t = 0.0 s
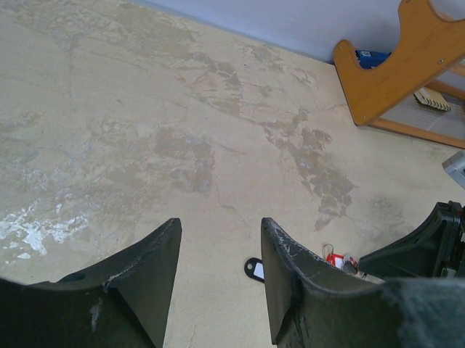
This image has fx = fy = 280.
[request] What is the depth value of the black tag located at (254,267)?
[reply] 0.31 m.
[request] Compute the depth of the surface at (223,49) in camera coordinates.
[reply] 0.45 m.
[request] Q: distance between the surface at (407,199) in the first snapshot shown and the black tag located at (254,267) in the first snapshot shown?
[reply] 0.33 m.
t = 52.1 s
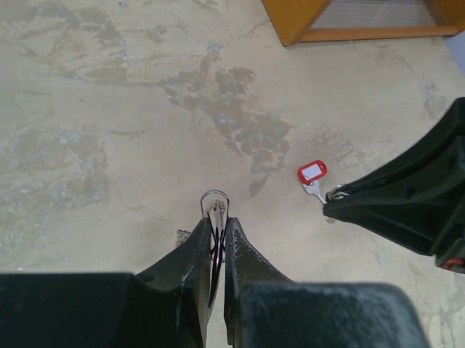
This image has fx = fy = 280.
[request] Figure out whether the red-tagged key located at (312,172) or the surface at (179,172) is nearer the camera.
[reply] The surface at (179,172).
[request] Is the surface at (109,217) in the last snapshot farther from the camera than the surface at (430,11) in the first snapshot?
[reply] No.
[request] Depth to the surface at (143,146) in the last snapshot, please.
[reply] 0.29 m.
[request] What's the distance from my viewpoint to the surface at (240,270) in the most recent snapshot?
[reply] 0.08 m.
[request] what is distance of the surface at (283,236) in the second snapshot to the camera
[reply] 0.32 m.
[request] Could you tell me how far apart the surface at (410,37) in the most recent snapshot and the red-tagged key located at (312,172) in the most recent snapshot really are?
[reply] 0.42 m.
